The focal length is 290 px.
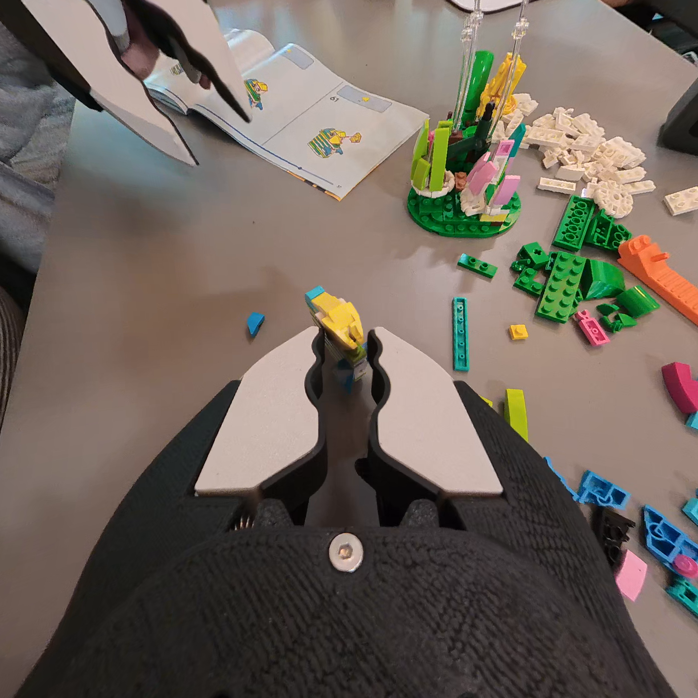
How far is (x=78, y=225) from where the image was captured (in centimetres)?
22.7

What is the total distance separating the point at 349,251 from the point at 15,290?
1.054ft

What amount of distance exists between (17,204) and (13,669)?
0.301 metres

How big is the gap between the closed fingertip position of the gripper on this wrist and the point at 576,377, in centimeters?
12.9

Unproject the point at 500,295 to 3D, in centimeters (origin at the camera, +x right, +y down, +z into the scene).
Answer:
(9.5, -3.4, 18.4)

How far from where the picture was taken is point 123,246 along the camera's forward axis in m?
0.216

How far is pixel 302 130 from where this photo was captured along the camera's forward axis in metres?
0.260

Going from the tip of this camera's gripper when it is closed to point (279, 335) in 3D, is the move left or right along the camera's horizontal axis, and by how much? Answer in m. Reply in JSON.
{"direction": "left", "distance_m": 0.042}

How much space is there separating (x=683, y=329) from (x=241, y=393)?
240mm

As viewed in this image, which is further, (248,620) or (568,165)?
(568,165)

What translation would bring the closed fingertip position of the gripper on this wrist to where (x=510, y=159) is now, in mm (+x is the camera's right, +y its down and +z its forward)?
(107, -117, 49)

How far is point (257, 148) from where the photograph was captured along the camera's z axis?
25.4 cm

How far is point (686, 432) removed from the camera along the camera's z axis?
147 millimetres

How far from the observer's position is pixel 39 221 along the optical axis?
0.829 feet

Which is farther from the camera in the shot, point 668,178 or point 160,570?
point 668,178

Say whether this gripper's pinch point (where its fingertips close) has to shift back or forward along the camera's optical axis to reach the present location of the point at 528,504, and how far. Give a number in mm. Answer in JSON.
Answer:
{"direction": "back", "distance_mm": 84}

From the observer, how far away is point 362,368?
148mm

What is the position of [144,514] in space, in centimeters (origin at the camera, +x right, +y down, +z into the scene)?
(-4.1, 3.3, 5.9)

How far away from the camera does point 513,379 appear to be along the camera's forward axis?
16.2cm

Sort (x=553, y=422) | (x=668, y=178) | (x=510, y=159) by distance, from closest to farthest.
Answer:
1. (x=553, y=422)
2. (x=510, y=159)
3. (x=668, y=178)

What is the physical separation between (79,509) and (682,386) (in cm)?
30.9

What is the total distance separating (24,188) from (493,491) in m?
0.386

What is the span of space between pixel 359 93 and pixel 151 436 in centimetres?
33.6

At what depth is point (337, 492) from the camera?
0.144 meters

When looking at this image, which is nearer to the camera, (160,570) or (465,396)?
(160,570)

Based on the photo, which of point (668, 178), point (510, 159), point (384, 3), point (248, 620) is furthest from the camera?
point (384, 3)

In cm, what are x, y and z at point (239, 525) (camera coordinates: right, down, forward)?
(-2.3, 3.6, 6.0)
